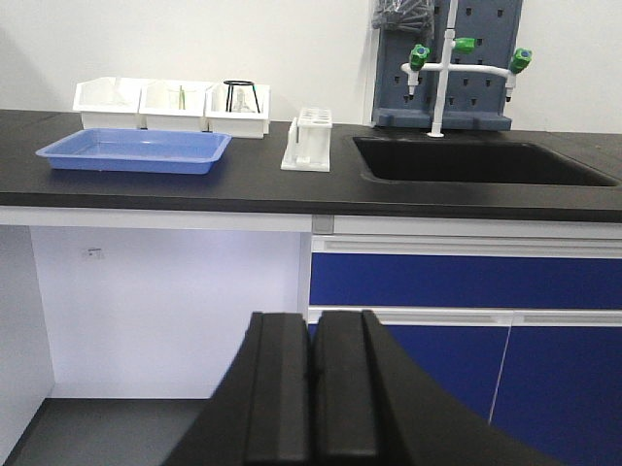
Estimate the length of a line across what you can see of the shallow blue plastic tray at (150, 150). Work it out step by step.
Real size ≈ 33.5 cm
Edges: (46, 147), (222, 153)
Size in pixels = √((222 - 46)² + (153 - 147)²) = 176 px
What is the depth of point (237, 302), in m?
1.274
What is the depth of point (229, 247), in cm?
122.2
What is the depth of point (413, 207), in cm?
81.6
